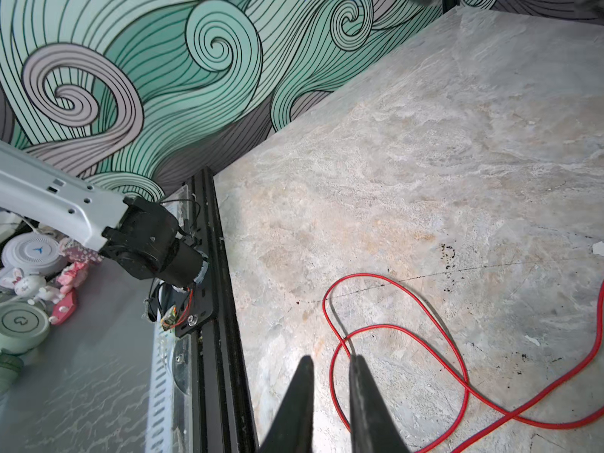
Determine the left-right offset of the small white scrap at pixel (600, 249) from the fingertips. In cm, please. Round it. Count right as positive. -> 27
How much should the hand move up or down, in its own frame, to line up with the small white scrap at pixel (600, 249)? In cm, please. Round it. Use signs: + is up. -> -5
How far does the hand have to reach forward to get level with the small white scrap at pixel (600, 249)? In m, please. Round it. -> 0.15
